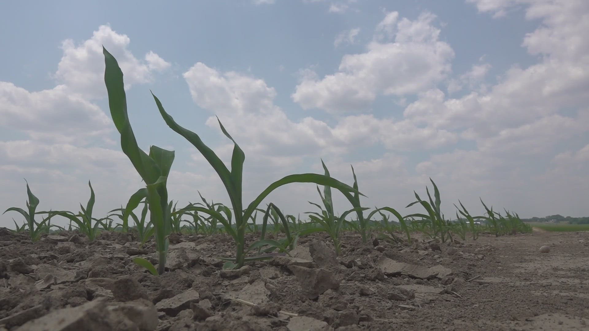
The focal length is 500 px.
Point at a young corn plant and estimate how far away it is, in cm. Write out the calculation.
Position in the image: (141, 164)
Edge pixels: (102, 47), (164, 270)
Size in the image = √((164 - 102)² + (270 - 47)²) = 231 px
True size ≈ 21.2 cm
Depth = focal length · true size / size in the image = 500 · 21.2 / 231 = 45.9 cm
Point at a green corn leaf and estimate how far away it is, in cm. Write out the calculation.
Position in the image: (124, 122)
Edge pixels: (102, 47), (148, 183)
Size in the image = √((148 - 102)² + (183 - 47)²) = 144 px
True size ≈ 12.9 cm
Depth = focal length · true size / size in the image = 500 · 12.9 / 144 = 44.8 cm
